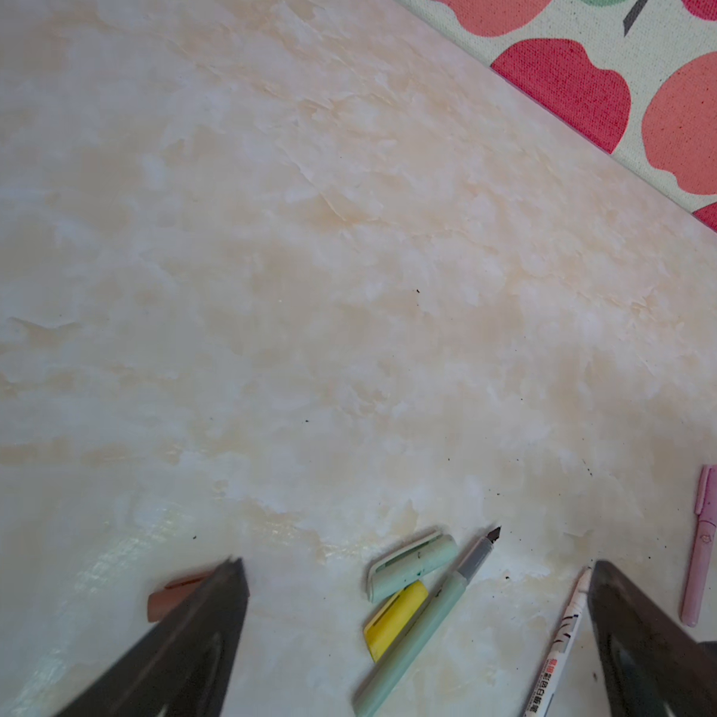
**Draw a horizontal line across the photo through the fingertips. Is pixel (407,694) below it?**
Yes.

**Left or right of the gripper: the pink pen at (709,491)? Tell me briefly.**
Right, no doubt.

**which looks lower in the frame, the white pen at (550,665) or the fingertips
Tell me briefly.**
In the frame, the white pen at (550,665) appears lower than the fingertips.

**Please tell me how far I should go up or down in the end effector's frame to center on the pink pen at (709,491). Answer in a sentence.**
The up/down offset of the pink pen at (709,491) from the tool axis, in the end effector's frame, is 7.0 inches down.

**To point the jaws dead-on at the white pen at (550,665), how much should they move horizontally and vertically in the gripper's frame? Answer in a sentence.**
You'd go 3.4 inches to the right and 7.4 inches down.

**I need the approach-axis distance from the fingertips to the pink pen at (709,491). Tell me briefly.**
About 8.0 inches along the axis.

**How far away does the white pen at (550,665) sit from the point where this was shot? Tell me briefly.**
9.8 inches from the camera.

